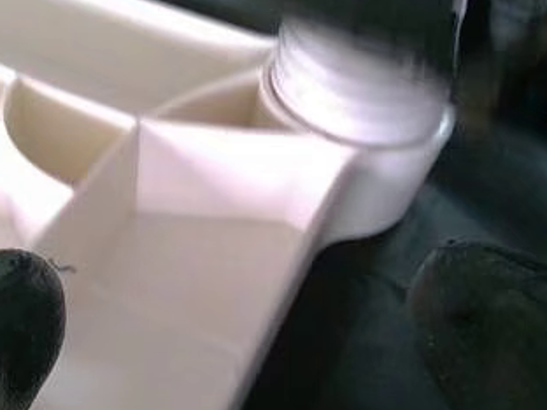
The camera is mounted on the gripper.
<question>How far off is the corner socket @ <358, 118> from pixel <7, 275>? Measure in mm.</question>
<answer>122 millimeters</answer>
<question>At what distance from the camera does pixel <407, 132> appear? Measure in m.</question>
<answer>0.193 meters</answer>
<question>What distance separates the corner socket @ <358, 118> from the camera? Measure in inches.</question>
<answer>7.4 inches</answer>
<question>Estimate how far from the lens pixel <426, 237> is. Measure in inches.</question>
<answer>9.4 inches</answer>
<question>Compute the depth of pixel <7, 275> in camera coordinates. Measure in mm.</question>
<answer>82 millimeters</answer>
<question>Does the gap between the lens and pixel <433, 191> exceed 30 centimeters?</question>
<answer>no</answer>
